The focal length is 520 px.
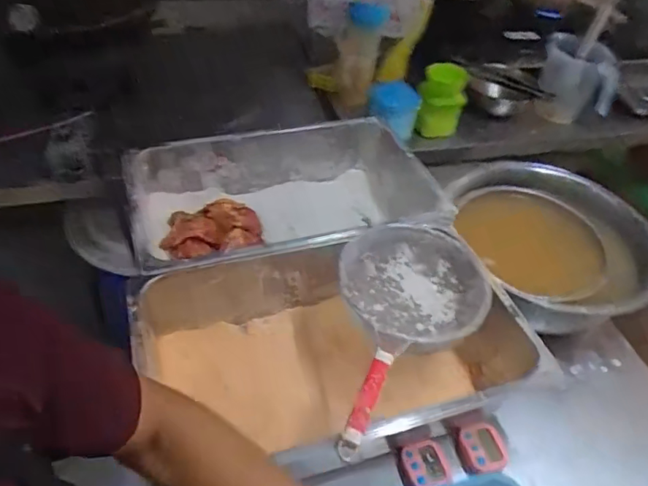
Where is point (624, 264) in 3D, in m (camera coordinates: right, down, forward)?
(0.551, 0.040, 0.957)

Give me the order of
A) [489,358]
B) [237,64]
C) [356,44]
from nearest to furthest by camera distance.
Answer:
[489,358] < [356,44] < [237,64]

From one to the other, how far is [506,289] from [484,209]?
0.807 ft

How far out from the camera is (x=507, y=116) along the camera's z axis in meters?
1.369

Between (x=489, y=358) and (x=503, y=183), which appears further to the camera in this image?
(x=503, y=183)

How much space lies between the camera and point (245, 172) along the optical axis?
42.93 inches

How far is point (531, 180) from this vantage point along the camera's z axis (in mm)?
1000

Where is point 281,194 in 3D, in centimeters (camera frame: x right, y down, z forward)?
(-9.3, -10.7, 112.5)

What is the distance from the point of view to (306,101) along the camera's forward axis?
143.0cm

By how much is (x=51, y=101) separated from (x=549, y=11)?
1410 mm

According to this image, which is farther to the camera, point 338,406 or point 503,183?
point 503,183

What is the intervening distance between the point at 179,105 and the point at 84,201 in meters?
0.508

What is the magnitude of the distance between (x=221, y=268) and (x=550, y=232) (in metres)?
0.626

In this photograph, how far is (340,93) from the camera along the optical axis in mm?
1376

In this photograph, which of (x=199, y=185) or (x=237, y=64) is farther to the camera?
(x=237, y=64)

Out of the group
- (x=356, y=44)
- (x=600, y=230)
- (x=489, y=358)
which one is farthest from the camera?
(x=356, y=44)

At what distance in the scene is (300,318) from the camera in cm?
87.8

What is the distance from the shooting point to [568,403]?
819 millimetres

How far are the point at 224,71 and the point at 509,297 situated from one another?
1.024 metres

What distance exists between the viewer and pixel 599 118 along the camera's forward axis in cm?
134.4

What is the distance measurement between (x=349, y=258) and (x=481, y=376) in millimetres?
280

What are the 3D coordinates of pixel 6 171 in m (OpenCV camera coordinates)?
(-0.656, -0.148, 1.057)

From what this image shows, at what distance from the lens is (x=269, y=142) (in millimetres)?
1069
